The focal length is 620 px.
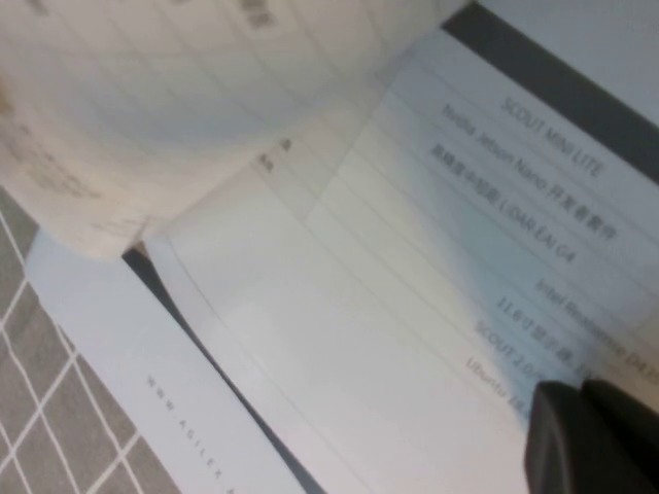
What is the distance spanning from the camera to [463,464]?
14.4 centimetres

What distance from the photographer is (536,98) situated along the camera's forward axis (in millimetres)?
125

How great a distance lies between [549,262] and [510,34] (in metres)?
0.047

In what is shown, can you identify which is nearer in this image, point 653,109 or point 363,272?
point 653,109

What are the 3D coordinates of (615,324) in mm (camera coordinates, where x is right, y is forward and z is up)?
(56, 122, -12)

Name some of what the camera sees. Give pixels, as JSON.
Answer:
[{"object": "curled page", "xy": [154, 102]}]

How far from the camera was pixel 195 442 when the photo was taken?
0.699 feet

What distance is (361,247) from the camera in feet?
0.500

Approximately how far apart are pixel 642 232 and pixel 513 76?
0.130 ft

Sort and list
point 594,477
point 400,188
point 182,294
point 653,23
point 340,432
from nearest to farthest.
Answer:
point 594,477
point 653,23
point 400,188
point 340,432
point 182,294

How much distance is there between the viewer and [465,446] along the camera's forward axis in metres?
0.143

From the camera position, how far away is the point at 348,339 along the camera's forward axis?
159mm

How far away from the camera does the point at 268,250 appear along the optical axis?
0.170 metres

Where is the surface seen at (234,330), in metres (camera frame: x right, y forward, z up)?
(-0.027, 0.183, -0.021)

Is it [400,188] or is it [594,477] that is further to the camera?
[400,188]

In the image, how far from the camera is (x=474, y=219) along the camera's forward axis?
0.135m

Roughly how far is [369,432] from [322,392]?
16 mm
